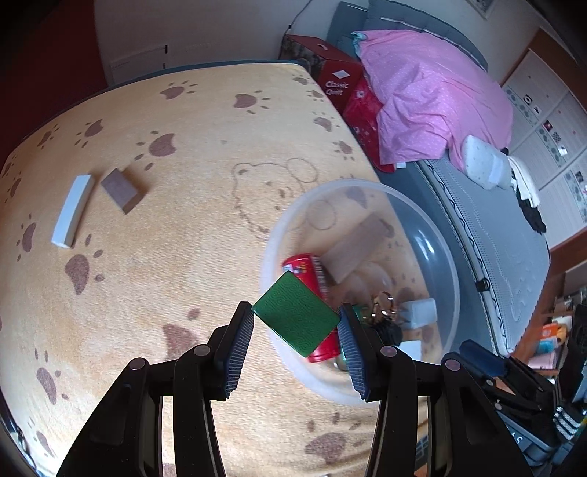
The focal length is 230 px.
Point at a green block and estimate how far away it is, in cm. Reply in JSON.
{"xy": [290, 308], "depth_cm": 10.8}
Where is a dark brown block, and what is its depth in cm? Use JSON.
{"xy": [123, 192], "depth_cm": 18.4}
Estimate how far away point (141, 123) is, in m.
0.23
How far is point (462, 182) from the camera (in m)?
0.88
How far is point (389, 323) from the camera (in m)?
0.18
